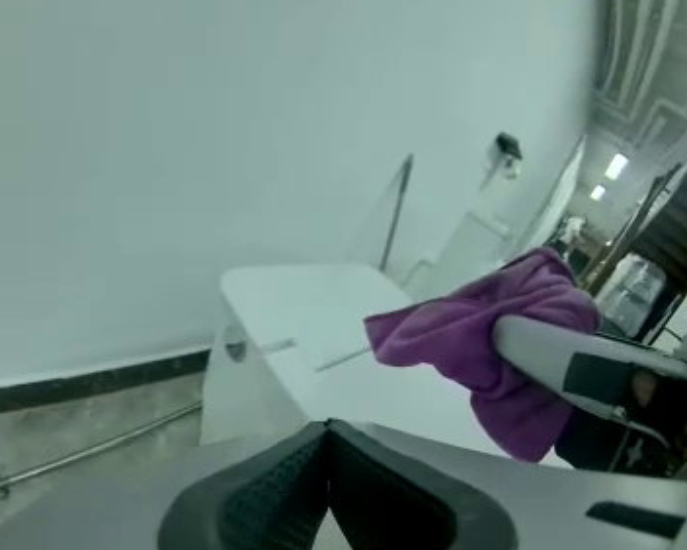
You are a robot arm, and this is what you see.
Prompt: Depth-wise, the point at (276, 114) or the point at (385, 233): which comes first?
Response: the point at (276, 114)

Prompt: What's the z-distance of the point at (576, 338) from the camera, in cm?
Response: 12.1 cm

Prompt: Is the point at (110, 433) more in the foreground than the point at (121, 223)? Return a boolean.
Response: false

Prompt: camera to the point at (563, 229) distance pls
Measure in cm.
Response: 491.8 cm

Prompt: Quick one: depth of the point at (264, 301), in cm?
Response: 39.3 cm

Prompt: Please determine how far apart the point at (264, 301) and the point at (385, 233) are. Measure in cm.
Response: 77.6 cm

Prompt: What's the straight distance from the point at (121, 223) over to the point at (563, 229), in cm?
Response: 641.3 cm

